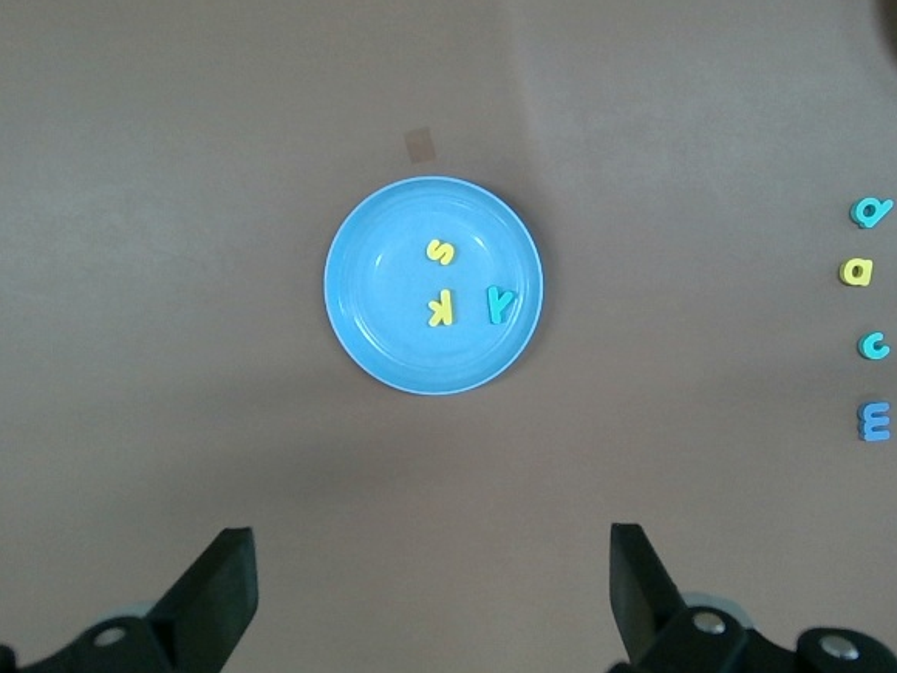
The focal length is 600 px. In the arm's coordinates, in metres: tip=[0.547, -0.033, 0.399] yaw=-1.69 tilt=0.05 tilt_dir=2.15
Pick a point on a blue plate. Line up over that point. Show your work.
Blue plate: pixel (432, 273)
Where the gripper would land: (480, 324)
Gap right in the image ≈ -0.044 m
Gap up in the image ≈ 0.048 m
Image right, in the arm's axes = (cos(yaw), sin(yaw)) = (cos(-1.69), sin(-1.69)) = (-0.119, -0.993)
Image up, in the arm's axes = (-sin(yaw), cos(yaw)) = (0.993, -0.119)
Move = gap right × image right + gap up × image up = -0.044 × (-0.119, -0.993) + 0.048 × (0.993, -0.119) = (0.053, 0.038) m
New position = tip + move = (0.547, -0.033) + (0.053, 0.038) = (0.600, 0.005) m
Distance to move = √(0.053² + 0.038²) = 0.065 m
Lined up already (within 0.02 m)? 0.065 ≥ 0.02, so no
